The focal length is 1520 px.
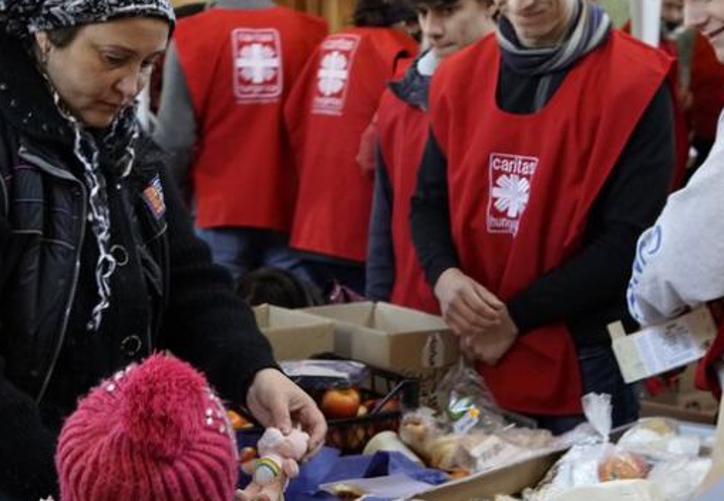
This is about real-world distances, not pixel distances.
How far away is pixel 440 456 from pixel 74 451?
1.03 m

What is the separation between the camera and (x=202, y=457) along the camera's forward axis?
151cm

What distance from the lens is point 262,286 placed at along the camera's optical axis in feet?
11.1

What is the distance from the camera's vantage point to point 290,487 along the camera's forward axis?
2143mm

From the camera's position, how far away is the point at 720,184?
86.2 inches

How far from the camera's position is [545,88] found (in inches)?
111

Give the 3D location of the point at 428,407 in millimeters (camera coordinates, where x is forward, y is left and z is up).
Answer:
(2734, -120, -282)

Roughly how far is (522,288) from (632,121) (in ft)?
1.19

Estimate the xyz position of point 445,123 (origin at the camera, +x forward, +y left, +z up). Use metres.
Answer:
(2.96, -0.16, 0.25)

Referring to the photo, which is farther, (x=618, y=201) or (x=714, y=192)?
(x=618, y=201)

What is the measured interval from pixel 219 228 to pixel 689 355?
2730 mm

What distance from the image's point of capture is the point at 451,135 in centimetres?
293

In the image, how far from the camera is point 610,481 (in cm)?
210

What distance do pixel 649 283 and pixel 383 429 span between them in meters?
0.50

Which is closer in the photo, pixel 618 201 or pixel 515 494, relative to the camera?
pixel 515 494

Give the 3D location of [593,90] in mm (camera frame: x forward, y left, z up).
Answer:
(2772, -423, 292)

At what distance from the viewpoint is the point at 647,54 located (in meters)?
2.84

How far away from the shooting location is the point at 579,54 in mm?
2805

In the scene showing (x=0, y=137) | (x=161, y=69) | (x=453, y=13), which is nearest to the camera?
(x=0, y=137)

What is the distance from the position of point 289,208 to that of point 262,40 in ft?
1.81

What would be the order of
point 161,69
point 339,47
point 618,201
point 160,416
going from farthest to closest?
1. point 161,69
2. point 339,47
3. point 618,201
4. point 160,416

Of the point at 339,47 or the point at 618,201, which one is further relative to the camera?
the point at 339,47

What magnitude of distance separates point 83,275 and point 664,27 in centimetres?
456
